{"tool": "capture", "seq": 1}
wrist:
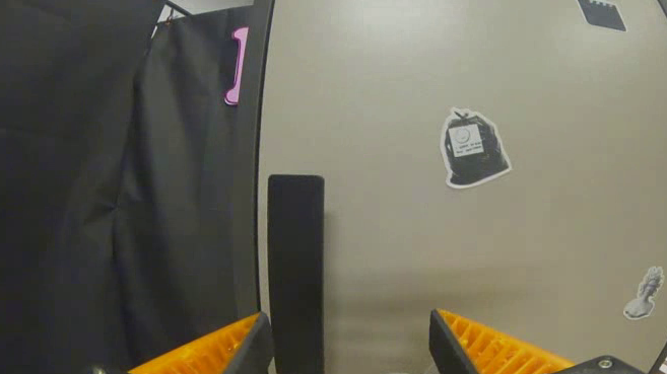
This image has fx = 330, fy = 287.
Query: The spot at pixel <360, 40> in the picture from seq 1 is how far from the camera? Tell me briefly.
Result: Around 7.5 inches.
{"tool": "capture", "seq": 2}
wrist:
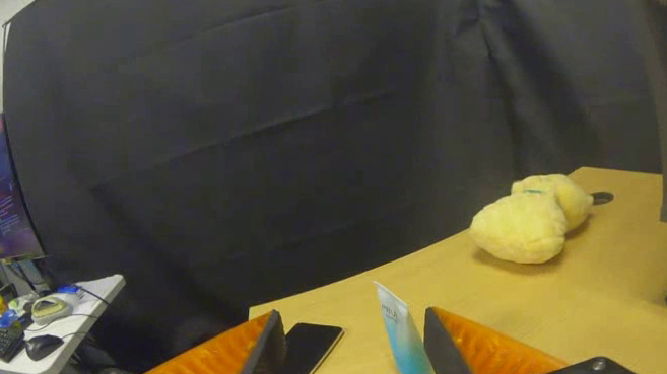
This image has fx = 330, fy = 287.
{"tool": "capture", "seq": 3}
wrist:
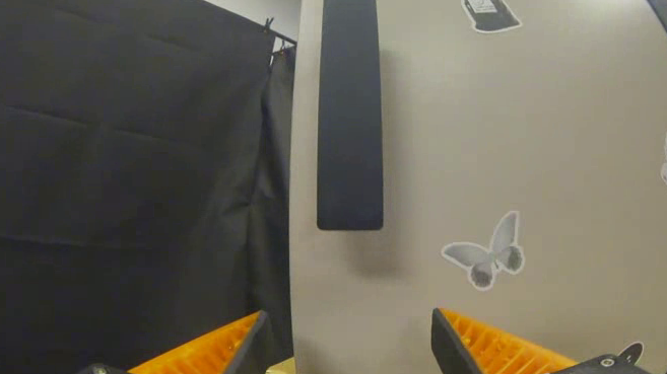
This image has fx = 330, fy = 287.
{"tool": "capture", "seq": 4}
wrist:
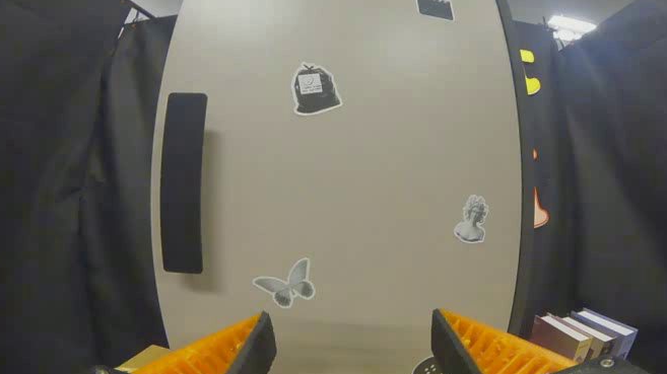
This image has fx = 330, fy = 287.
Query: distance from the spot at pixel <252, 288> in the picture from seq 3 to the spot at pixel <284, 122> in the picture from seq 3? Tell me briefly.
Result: Around 27.7 inches, point to point.
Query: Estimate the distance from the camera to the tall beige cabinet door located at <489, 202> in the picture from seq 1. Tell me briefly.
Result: Roughly 7.0 inches from the viewpoint.
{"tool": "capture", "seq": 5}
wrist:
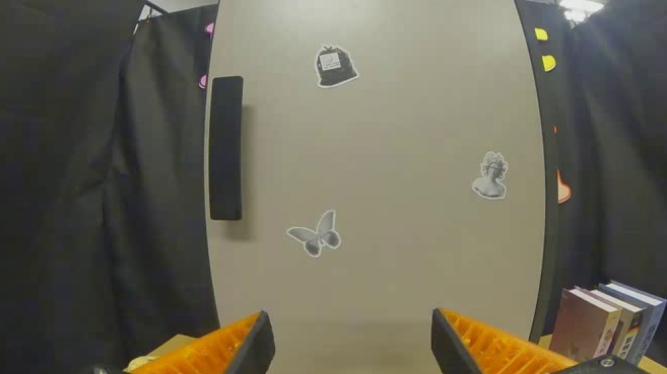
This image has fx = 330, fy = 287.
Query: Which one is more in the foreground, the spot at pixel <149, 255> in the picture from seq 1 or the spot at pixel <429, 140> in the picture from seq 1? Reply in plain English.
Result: The spot at pixel <429, 140> in the picture from seq 1, by the look of it.
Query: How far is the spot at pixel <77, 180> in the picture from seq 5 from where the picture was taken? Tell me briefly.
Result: I'd say 33.4 inches.
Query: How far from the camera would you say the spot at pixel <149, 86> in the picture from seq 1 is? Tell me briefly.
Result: Approximately 42.5 inches.
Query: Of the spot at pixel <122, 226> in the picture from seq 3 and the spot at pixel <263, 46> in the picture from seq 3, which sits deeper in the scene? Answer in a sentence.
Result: The spot at pixel <263, 46> in the picture from seq 3 is farther.
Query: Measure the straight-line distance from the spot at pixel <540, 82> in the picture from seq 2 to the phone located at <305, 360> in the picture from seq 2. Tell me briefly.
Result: About 36.6 inches.
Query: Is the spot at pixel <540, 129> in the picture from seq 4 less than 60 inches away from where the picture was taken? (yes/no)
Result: Yes
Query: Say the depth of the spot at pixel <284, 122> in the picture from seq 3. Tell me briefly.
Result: Around 48.5 inches.
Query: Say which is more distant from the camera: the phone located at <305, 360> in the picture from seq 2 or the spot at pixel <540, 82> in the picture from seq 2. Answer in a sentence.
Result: The spot at pixel <540, 82> in the picture from seq 2 is further.
